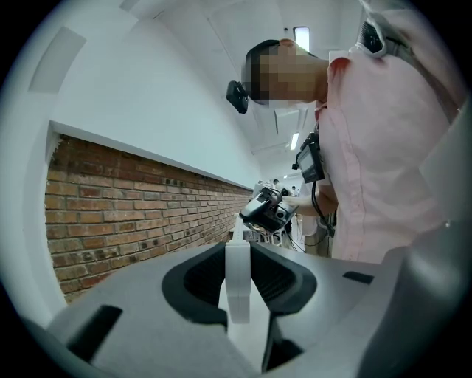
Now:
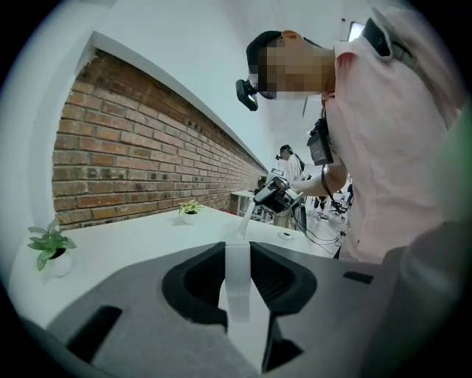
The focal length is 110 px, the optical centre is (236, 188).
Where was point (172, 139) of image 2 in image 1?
[154, 203]
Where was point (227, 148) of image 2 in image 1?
[213, 190]
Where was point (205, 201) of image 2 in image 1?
hidden
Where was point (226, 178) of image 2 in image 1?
[220, 218]
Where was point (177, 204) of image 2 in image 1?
hidden
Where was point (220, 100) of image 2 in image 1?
[191, 150]
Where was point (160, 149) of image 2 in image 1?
[144, 217]
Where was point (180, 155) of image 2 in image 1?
[165, 216]
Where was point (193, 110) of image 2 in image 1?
[168, 168]
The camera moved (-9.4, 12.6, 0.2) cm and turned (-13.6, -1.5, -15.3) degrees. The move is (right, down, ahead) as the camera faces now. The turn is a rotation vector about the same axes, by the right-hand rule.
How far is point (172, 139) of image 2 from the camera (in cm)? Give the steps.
Same point in image 1: (154, 203)
Lens distortion: too large to triangulate
Estimated depth ≈ 61.9 cm
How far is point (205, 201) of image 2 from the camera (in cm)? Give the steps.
Same point in image 1: hidden, so can't triangulate
Estimated depth ≈ 105.6 cm
